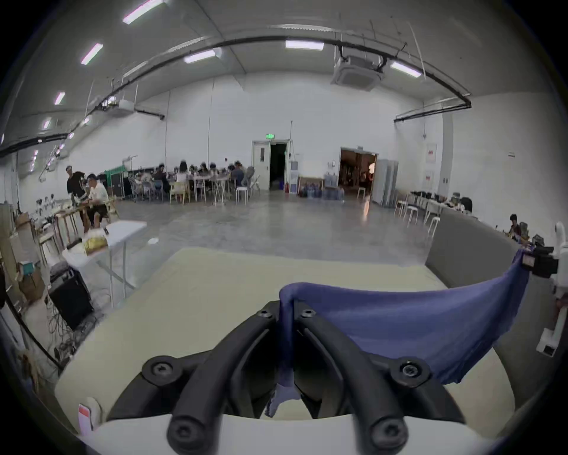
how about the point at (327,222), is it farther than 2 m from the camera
Yes
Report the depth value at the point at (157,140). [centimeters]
594.2 cm
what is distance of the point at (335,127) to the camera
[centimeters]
568.9 cm
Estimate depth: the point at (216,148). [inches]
242.1 in
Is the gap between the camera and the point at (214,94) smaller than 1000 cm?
Yes
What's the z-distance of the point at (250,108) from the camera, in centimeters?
556.0 cm
